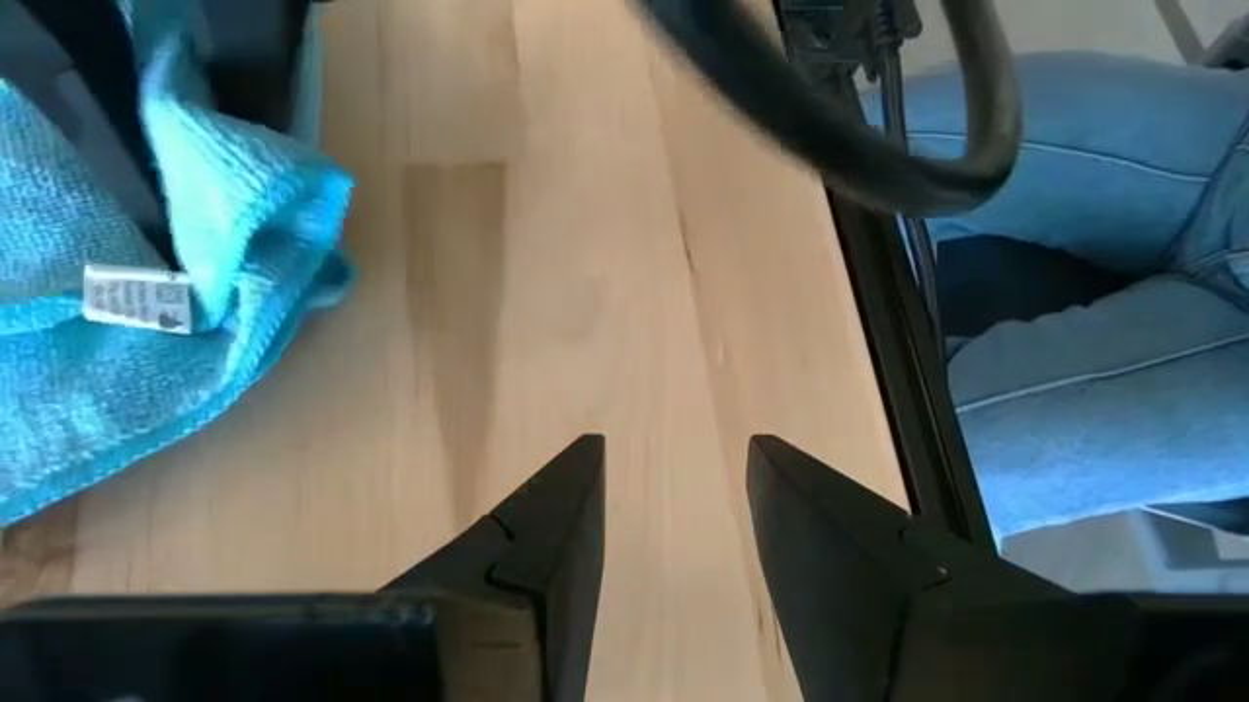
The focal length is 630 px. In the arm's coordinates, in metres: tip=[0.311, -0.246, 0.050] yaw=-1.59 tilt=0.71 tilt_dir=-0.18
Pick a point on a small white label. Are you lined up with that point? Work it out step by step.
Small white label: pixel (131, 295)
Where the gripper would land if lowered vertically: (637, 508)
Error right in the picture ≈ -0.124 m
Error up in the picture ≈ 0.045 m
Picture right, in the arm's axes = (cos(yaw), sin(yaw)) = (cos(-1.59), sin(-1.59)) = (-0.019, -1.000)
Picture up, in the arm's axes = (-sin(yaw), cos(yaw)) = (1.000, -0.019)
Move = error right * picture right + error up * picture up = -0.124 * (-0.019, -1.000) + 0.045 * (1.000, -0.019) = (0.047, 0.123) m
Target = tip + move = (0.311, -0.246) + (0.047, 0.123) = (0.358, -0.123) m
Length of the move = sqrt(0.047^2 + 0.123^2) = 0.132 m
Lined up (within 0.02 m)? 0.132 >= 0.02, so no
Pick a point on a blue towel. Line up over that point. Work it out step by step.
Blue towel: pixel (110, 389)
Where the gripper would land if lowered vertically: (637, 508)
Error right in the picture ≈ -0.129 m
Error up in the picture ≈ 0.025 m
Picture right, in the arm's axes = (cos(yaw), sin(yaw)) = (cos(-1.59), sin(-1.59)) = (-0.019, -1.000)
Picture up, in the arm's axes = (-sin(yaw), cos(yaw)) = (1.000, -0.019)
Move = error right * picture right + error up * picture up = -0.129 * (-0.019, -1.000) + 0.025 * (1.000, -0.019) = (0.027, 0.129) m
Target = tip + move = (0.311, -0.246) + (0.027, 0.129) = (0.338, -0.117) m
Length of the move = sqrt(0.027^2 + 0.129^2) = 0.132 m
Already lined up (within 0.02 m)? 0.132 >= 0.02, so no
